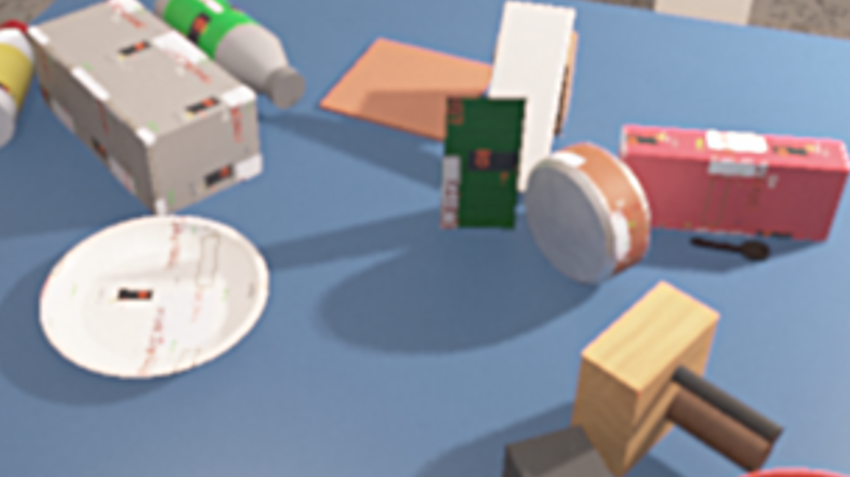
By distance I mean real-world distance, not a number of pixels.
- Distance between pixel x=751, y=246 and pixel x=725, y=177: 5.2 centimetres
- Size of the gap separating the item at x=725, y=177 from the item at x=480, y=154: 6.7 centimetres
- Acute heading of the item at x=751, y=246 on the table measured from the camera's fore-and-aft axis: 78 deg
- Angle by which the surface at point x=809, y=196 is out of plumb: 0 deg
